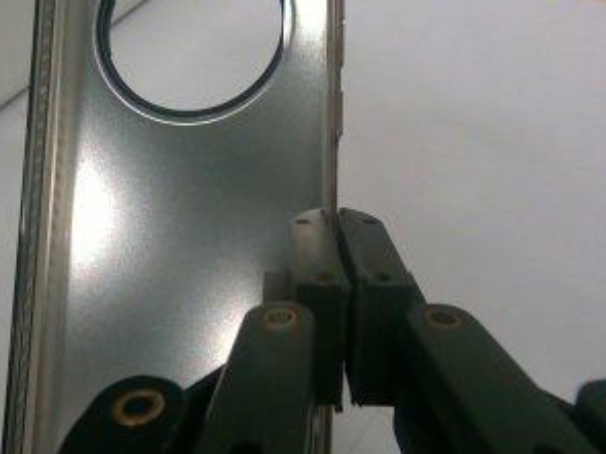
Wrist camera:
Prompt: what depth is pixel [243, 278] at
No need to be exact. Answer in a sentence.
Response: The depth is 10 centimeters.

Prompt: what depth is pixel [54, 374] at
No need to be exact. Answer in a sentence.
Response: The depth is 10 centimeters.

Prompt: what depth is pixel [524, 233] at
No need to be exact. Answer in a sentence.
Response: The depth is 23 centimeters.

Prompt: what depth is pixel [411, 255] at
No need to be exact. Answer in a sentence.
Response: The depth is 23 centimeters.

